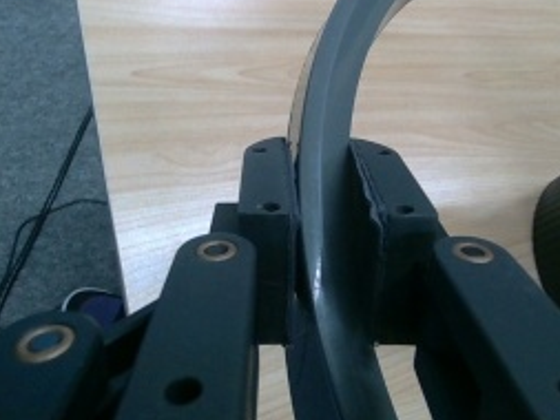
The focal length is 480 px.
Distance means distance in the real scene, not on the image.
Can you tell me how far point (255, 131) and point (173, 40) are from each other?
8.9 centimetres

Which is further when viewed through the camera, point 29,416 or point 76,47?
point 76,47

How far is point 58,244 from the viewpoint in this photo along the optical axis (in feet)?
2.832

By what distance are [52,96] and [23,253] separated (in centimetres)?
32.5

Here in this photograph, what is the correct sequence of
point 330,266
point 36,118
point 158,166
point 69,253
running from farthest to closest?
point 36,118
point 69,253
point 158,166
point 330,266

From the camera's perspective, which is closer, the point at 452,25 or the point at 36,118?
the point at 452,25

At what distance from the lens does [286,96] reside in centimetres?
35.6

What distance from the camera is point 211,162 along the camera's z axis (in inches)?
12.41

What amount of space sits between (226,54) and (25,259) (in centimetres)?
66.0

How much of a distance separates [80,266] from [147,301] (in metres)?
0.657

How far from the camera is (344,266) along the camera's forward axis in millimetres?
83

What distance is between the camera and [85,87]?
0.988 meters

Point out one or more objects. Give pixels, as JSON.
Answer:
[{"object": "ring", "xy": [324, 217]}]

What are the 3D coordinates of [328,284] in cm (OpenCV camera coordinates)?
(0.8, 1.2, 8.0)

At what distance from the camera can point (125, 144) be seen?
0.984 feet

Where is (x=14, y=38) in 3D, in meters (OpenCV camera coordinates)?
(-0.543, -0.351, 0.975)

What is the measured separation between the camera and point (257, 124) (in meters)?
0.338

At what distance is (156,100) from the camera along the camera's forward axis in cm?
31.9
